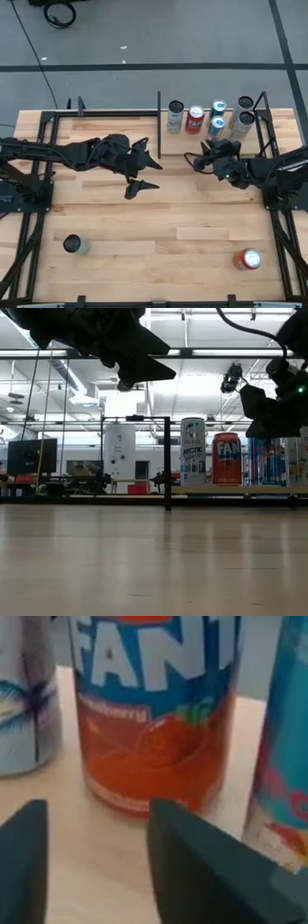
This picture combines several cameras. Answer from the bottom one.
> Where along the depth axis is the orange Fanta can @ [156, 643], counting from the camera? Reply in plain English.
17.6 centimeters, roughly.
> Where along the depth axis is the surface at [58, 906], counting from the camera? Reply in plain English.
20.7 centimeters, roughly.
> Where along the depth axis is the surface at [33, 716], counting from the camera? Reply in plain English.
24.1 centimeters, roughly.
